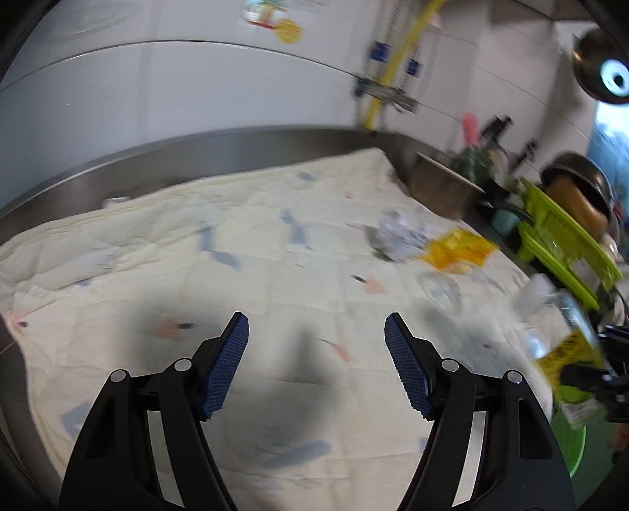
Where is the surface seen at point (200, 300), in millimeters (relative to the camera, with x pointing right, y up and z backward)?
(-103, -41, -195)

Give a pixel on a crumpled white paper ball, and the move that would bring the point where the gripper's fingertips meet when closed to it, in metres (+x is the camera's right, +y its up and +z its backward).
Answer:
[397,236], offset (0.099, 0.057, -0.153)

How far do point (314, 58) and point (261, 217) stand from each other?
0.814 ft

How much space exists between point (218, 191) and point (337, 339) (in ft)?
0.647

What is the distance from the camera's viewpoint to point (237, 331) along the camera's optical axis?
100 millimetres

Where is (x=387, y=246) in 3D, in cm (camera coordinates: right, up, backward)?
(8.7, 0.9, -28.9)

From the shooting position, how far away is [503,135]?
0.565 meters

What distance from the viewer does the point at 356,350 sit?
194mm

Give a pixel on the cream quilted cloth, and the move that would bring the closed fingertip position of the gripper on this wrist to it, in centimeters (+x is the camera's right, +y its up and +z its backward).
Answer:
(236, 275), offset (-7.8, 1.4, -9.8)

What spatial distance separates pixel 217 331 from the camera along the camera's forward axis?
177 millimetres

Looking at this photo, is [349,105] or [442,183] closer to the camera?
[349,105]

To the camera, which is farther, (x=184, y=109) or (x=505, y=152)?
(x=505, y=152)

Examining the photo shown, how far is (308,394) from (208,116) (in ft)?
0.936

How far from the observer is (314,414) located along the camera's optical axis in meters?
0.145

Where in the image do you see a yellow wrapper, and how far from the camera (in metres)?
[456, 248], 0.299 metres

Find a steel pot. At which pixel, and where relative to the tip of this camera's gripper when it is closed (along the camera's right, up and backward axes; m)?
(440, 185), offset (0.259, 0.178, -0.314)

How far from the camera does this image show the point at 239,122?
0.255m

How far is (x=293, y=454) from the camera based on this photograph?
0.118 metres

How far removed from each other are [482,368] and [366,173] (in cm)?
43.2

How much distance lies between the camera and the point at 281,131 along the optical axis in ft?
0.970

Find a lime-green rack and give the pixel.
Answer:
[566,252]

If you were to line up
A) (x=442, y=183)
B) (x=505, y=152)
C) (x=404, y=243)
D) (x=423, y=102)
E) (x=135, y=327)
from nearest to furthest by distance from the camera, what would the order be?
(x=135, y=327) < (x=404, y=243) < (x=442, y=183) < (x=423, y=102) < (x=505, y=152)
